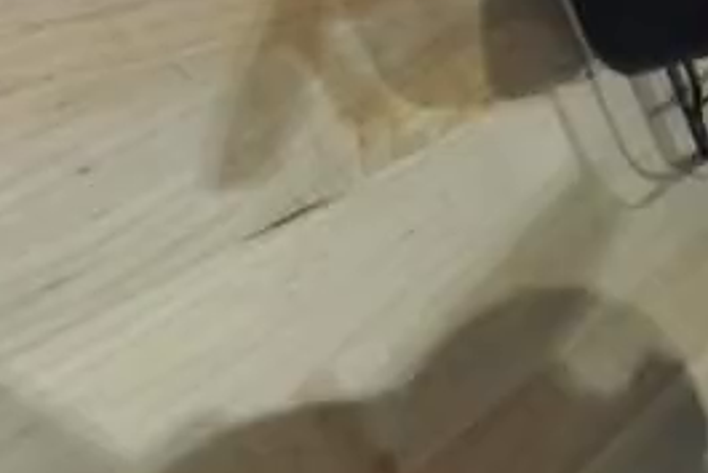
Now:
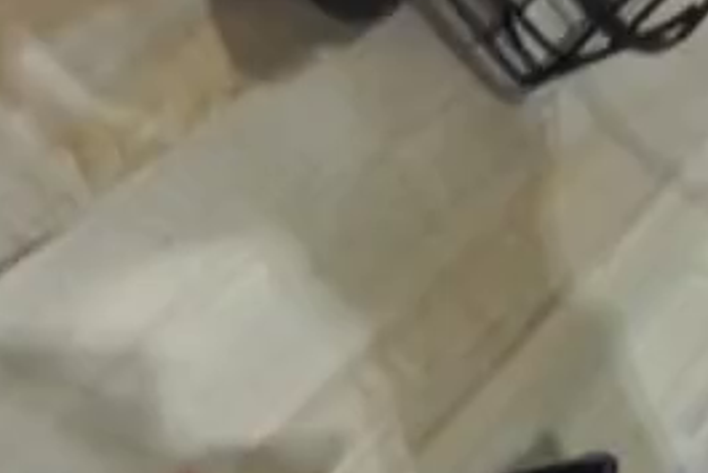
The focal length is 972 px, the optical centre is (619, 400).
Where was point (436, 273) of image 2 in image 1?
[606, 313]
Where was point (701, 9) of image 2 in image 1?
out of view
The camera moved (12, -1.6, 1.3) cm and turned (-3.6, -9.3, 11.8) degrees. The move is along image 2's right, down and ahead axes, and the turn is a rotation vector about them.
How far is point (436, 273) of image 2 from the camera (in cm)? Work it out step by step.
Match in image 1: (606, 313)
Lens distortion: small
With the camera's turn undone = (606, 313) rotated by (3.6, 9.3, -11.8) degrees = (740, 238)
Parallax in x = 740 - 436 = 304 px
Pixels from centre = 740 - 619 = 121 px
Depth = (focal length * move right - pixels from centre * move ahead) / parallax = (972 * 12 - 121 * 1.3) / 304 = (11664 - 157.3) / 304 = 11506.7 / 304 = 37.9 cm
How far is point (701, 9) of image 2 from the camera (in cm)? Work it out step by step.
Match in image 1: out of view, so can't triangulate
Depth: about 35.0 cm
